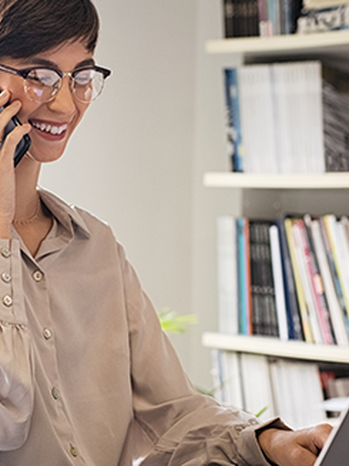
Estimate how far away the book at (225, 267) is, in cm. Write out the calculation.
Endpoints: (226, 216), (227, 334)
Real size ≈ 30.0 cm
Apparent size = √((227 − 226)² + (334 − 216)²) = 118 px
Focal length ≈ 910 px
Distance from the camera = focal length × real size ÷ apparent size = 910 × 30.0 ÷ 118 = 231.4 cm
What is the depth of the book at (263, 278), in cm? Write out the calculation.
Endpoints: (262, 220), (264, 336)
Real size ≈ 29.1 cm
Apparent size = √((264 − 262)² + (336 − 220)²) = 116 px
Distance from the camera = focal length × real size ÷ apparent size = 910 × 29.1 ÷ 116 = 228.3 cm
